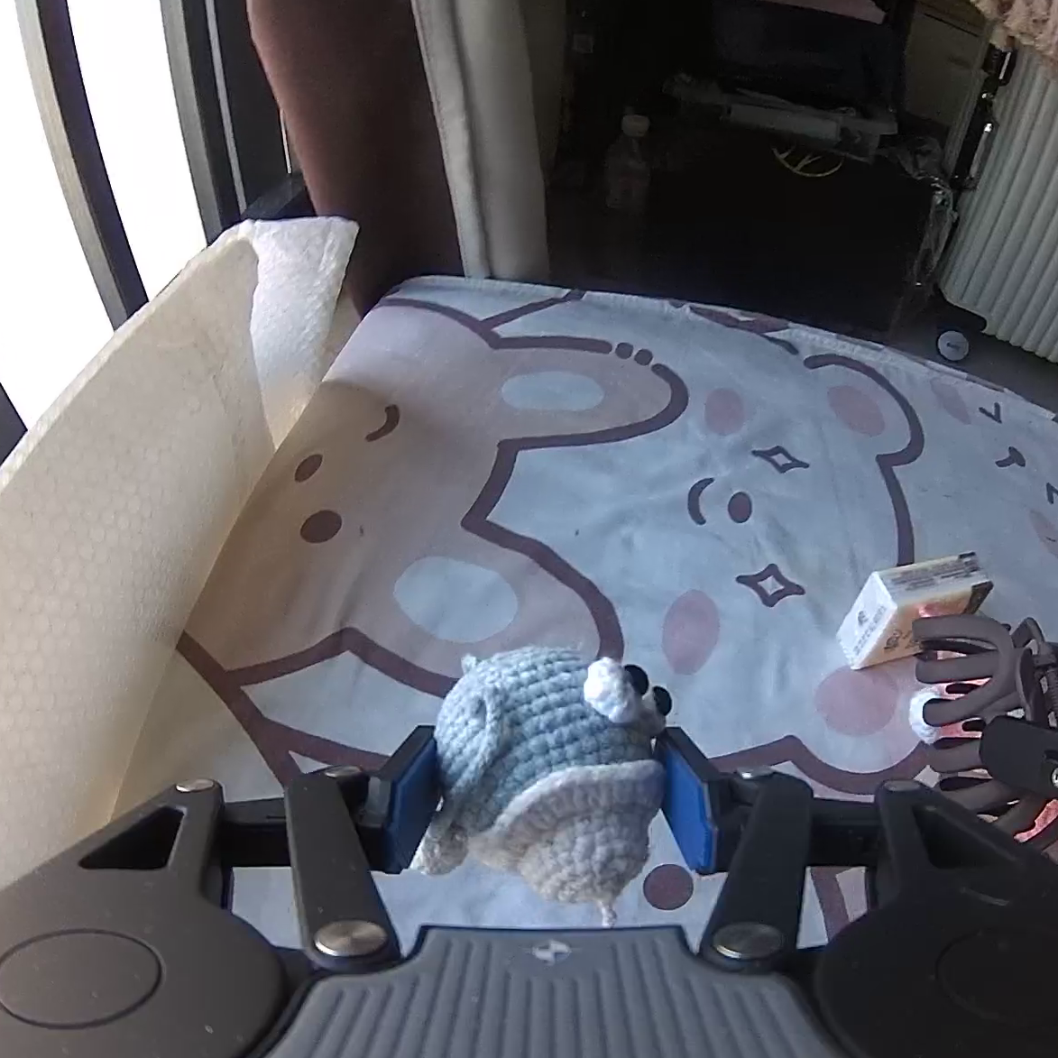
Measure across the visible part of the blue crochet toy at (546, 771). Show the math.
Actual span ≈ 4.8 cm
Opposite edges: (521, 875), (575, 653)
Span in the image = √((575 − 521)² + (875 − 653)²) = 228 px
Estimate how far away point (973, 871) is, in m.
0.065
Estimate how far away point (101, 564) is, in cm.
24.0
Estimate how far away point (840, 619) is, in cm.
34.4
